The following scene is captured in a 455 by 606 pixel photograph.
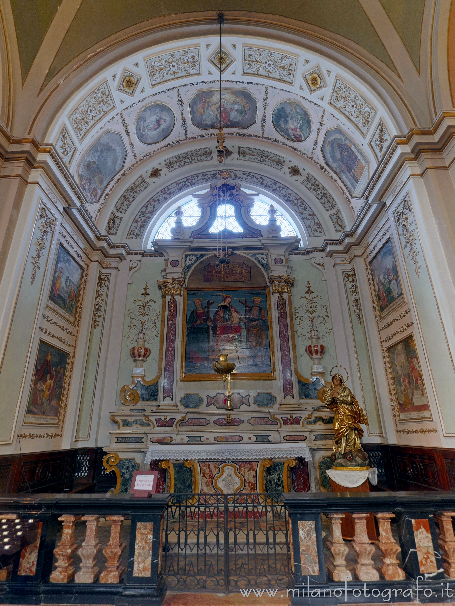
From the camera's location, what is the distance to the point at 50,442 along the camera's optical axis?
22.5 feet

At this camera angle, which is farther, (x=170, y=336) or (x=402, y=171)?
(x=170, y=336)

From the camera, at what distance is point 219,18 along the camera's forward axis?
24.6ft

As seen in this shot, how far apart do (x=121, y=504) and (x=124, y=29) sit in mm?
8424

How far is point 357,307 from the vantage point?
8.97 metres

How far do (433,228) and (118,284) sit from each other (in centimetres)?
720

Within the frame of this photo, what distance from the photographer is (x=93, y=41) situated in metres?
7.19

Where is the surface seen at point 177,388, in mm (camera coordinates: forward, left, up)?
(8633, 1189, -2012)

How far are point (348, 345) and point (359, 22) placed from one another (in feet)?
21.9

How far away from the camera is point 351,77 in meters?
7.39

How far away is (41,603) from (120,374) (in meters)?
5.60

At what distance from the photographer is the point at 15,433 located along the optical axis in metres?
5.60

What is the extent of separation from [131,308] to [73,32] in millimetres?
5835

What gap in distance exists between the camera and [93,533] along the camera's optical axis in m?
3.63

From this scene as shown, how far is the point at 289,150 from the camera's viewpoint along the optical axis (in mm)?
10273

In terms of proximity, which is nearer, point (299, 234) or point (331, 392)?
point (331, 392)

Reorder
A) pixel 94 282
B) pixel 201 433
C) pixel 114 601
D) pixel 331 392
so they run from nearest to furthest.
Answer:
pixel 114 601, pixel 331 392, pixel 201 433, pixel 94 282

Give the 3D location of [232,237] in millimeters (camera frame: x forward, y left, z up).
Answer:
(10055, -143, 1802)

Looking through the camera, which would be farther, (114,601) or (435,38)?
(435,38)

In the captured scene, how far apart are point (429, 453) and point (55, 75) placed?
9.37m

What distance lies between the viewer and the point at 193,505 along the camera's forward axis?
3.93 m

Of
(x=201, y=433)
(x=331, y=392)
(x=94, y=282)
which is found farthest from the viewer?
(x=94, y=282)

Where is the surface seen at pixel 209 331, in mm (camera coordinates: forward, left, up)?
(9117, 437, -707)
